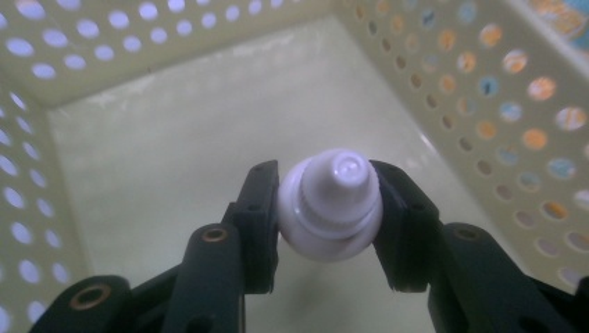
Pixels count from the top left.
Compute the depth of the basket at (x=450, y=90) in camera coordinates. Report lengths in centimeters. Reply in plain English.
The basket at (x=450, y=90) lies at roughly 15.3 cm from the camera.
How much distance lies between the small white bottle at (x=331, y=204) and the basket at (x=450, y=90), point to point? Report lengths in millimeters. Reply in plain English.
The direct distance between the small white bottle at (x=331, y=204) and the basket at (x=450, y=90) works out to 116 mm.
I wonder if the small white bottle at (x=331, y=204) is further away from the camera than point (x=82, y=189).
No.
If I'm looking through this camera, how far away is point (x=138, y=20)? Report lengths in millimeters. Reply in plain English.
The camera is separated from point (x=138, y=20) by 156 mm.
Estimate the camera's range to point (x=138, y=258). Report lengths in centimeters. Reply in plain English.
In camera coordinates, point (x=138, y=258) has a depth of 14.1 cm.
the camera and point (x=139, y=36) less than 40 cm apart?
Yes.
